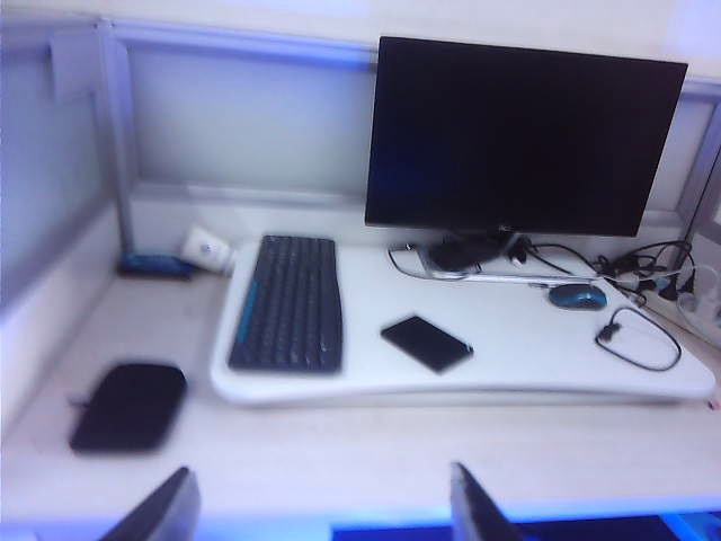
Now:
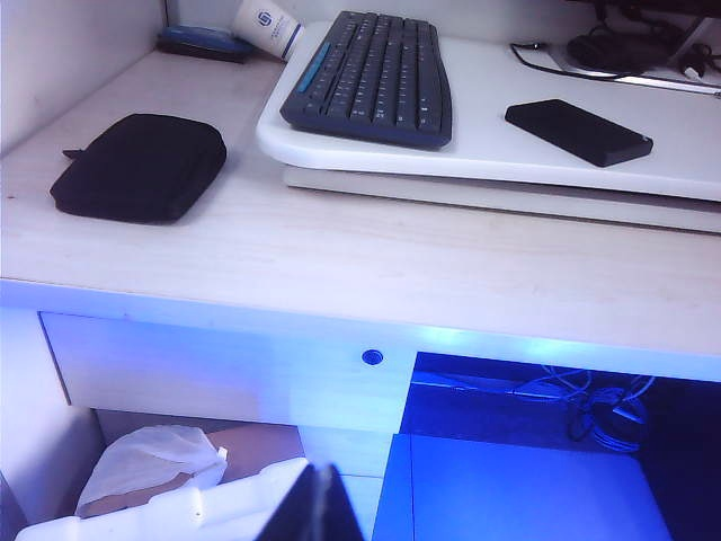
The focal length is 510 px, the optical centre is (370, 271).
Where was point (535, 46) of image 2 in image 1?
[408, 248]
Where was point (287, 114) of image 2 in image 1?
[232, 365]
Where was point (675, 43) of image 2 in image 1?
[504, 238]
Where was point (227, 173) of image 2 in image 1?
[188, 398]
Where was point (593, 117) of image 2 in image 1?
[437, 331]
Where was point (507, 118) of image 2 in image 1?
[381, 334]
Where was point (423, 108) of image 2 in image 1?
[322, 348]
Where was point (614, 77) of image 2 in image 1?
[461, 278]
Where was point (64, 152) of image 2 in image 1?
[70, 402]
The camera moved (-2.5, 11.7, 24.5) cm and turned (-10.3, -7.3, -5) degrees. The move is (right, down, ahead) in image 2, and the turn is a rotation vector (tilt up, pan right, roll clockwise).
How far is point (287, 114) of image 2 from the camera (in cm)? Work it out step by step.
In image 1: (232, 365)
Lens distortion: small
Without the rotation = (232, 365) rotated by (10.3, 7.3, 5) degrees = (298, 262)
Parallax in y = 262 − 114 = 148 px
Pixels from centre = 262 − 271 = -9 px
Depth = (focal length × move down − pixels from centre × move ahead) ÷ parallax = (510 × 11.7 − (-9) × 24.5) ÷ 148 = (5967 − (-220.5)) ÷ 148 = 6187.5 ÷ 148 = 41.8 cm
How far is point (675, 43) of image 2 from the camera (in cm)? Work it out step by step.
In image 1: (504, 238)
Lens distortion: small
Without the rotation = (504, 238) rotated by (10.3, 7.3, 5) degrees = (588, 156)
Parallax in y = 156 − 43 = 113 px
Pixels from centre = 156 − 271 = -115 px
Depth = (focal length × move down − pixels from centre × move ahead) ÷ parallax = (510 × 11.7 − (-115) × 24.5) ÷ 113 = (5967 − (-2817.5)) ÷ 113 = 8784.5 ÷ 113 = 77.7 cm
